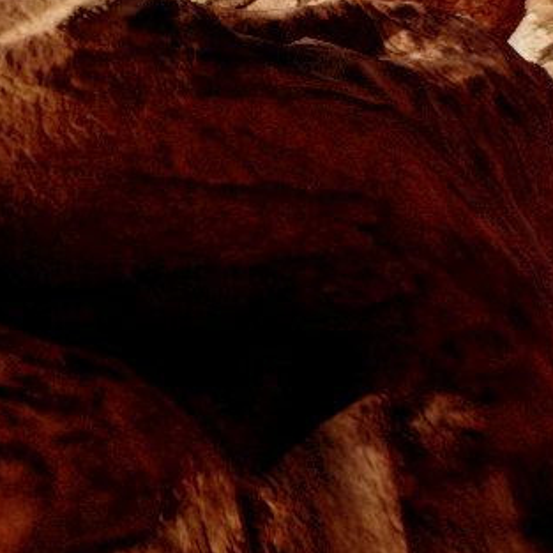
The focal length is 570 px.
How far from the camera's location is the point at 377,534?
4.28m

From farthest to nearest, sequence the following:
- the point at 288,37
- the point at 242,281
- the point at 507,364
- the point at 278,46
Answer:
1. the point at 288,37
2. the point at 278,46
3. the point at 507,364
4. the point at 242,281

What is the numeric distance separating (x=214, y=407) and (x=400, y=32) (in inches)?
305

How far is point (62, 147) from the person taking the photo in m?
4.00

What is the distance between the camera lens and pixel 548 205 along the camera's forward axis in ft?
28.0

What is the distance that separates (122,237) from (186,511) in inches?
79.0

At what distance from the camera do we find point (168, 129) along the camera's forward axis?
4.23 m

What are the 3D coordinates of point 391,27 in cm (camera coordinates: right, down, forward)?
(194, -431, 953)

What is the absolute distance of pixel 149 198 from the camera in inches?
163

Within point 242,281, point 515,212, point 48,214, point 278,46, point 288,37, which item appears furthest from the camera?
point 288,37

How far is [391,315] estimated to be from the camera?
505 cm

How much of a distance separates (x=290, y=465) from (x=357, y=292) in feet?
4.85

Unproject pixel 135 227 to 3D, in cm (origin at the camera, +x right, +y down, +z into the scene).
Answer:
(-107, -38, 413)

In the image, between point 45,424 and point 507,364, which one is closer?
point 45,424

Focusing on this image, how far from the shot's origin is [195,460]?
438cm

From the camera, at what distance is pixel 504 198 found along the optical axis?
739cm

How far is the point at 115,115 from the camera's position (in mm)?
4123

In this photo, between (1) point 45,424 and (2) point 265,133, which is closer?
(1) point 45,424

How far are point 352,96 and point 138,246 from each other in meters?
2.73

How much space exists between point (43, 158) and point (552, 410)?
15.4 feet

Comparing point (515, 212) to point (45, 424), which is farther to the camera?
point (515, 212)

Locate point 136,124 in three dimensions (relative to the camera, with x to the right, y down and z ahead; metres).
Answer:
(-1.09, -1.19, 4.16)

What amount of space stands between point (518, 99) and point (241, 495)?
7161 millimetres
